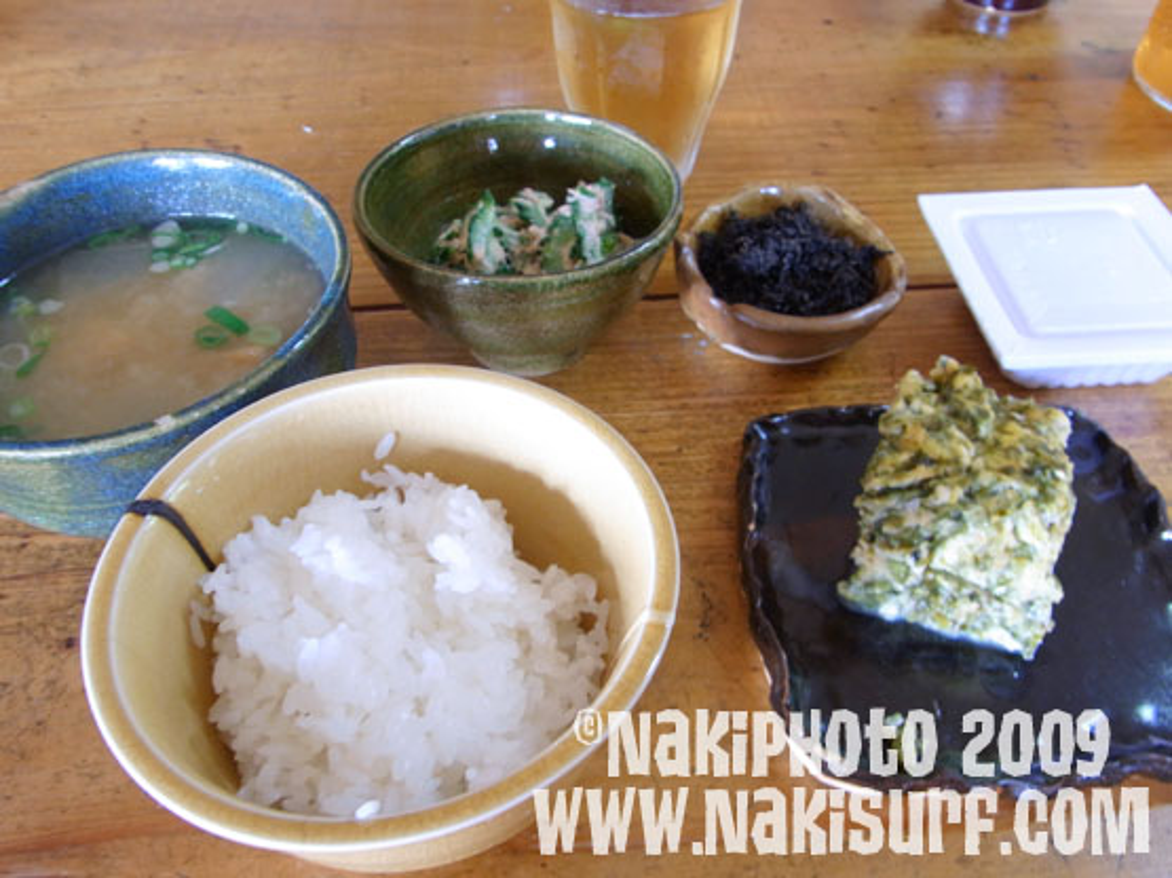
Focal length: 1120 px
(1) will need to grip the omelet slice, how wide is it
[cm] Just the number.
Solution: 6.5
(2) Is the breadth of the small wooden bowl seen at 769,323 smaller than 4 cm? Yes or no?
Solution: No
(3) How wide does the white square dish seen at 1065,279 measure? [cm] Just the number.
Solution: 10.8
